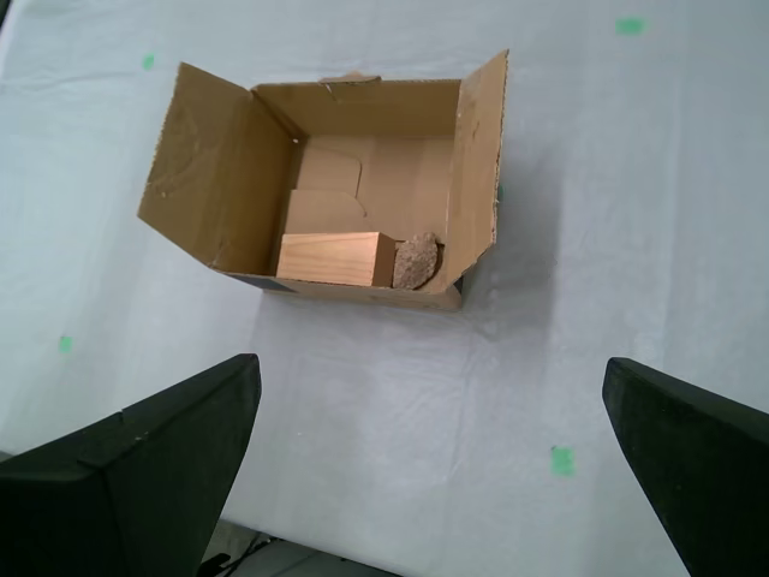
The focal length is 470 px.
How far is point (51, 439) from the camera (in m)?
0.585
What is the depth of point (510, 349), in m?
0.462
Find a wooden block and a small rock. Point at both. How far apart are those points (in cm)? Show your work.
Wooden block: at (358, 259), depth ≈ 45.8 cm
Small rock: at (417, 253), depth ≈ 47.9 cm
Gap across the image ≈ 5.9 cm
Depth gap = 47.9 - 45.8 = 2.1 cm
Straight-line distance = √(gap across the image² + depth gap²) = √(5.9² + 2.1²) = 6.3 cm
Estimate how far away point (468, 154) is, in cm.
37.8
